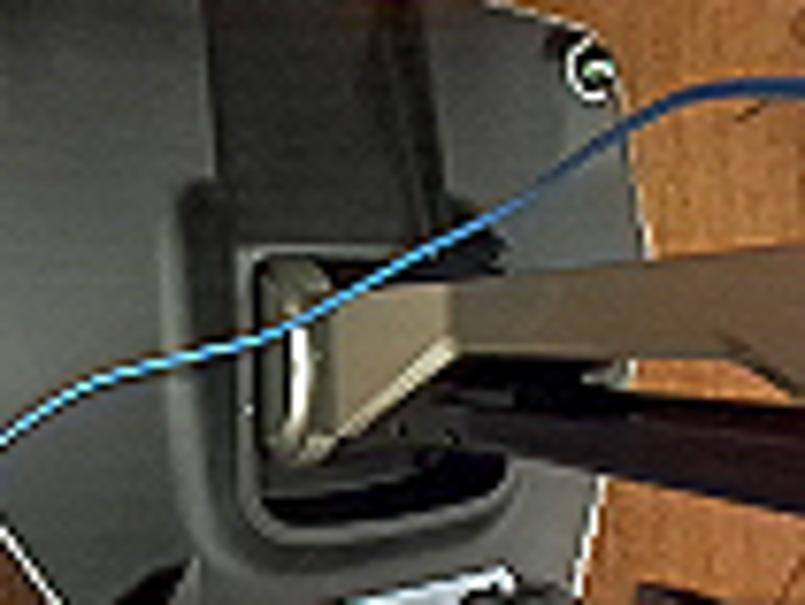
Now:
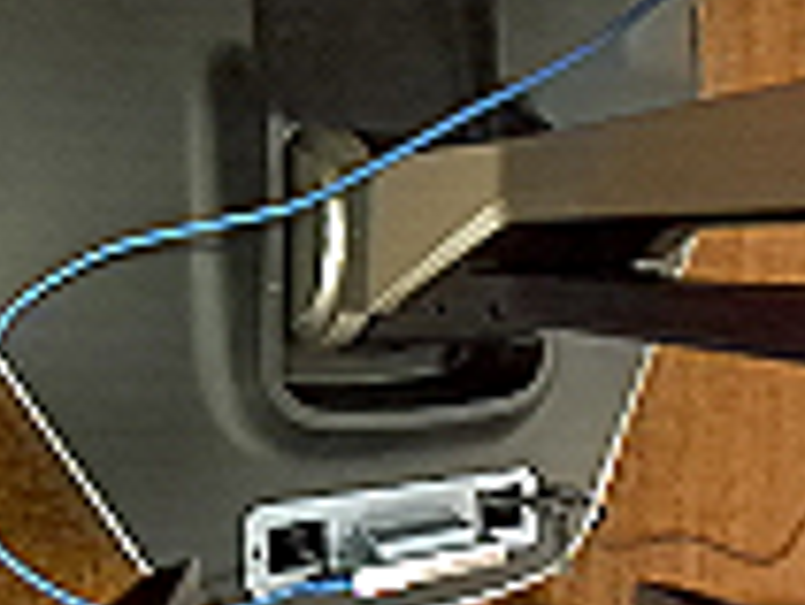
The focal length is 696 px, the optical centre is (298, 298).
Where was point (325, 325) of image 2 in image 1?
[295, 448]
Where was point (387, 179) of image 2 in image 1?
[346, 312]
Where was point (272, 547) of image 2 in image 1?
out of view
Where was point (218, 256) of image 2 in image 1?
[190, 386]
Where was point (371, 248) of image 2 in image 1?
[336, 377]
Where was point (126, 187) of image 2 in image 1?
[101, 321]
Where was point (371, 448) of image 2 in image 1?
[349, 559]
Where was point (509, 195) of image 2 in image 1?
[457, 331]
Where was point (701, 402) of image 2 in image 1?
hidden
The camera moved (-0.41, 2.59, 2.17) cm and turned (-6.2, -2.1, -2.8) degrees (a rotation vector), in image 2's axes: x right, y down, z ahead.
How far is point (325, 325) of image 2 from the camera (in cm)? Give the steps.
Same point in image 1: (295, 448)
Lens distortion: small
Without the rotation = (295, 448) rotated by (6.2, 2.1, 2.8) degrees = (315, 371)
Shift in y = 371 − 325 = 46 px
Pixels from centre = 371 − 298 = 73 px
Depth = (focal length × move down − pixels from centre × move ahead) / shift = (696 × 2.59 − 73 × 2.17) / 46 = (1802.64 − 158.41) / 46 = 1644.23 / 46 = 35.7 cm
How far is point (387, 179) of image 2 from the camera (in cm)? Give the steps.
Same point in image 1: (346, 312)
Lens distortion: small
Without the rotation = (346, 312) rotated by (6.2, 2.1, 2.8) degrees = (373, 239)
Shift in y = 239 − 179 = 60 px
Pixels from centre = 239 − 298 = -59 px
Depth = (focal length × move down − pixels from centre × move ahead) / shift = (696 × 2.59 − (-59) × 2.17) / 60 = (1802.64 − (-128.03)) / 60 = 1930.67 / 60 = 32.2 cm
